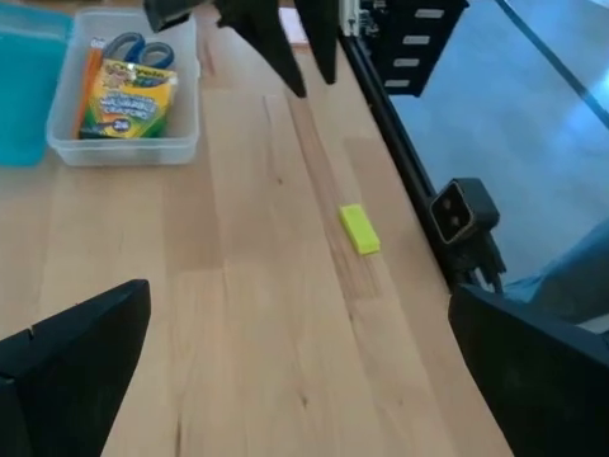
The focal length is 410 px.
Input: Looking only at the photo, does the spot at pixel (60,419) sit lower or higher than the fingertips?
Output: lower
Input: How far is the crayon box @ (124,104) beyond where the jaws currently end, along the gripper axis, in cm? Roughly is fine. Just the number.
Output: 30
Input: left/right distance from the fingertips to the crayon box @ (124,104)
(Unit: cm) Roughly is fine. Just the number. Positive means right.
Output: -14
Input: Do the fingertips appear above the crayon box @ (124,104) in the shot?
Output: no
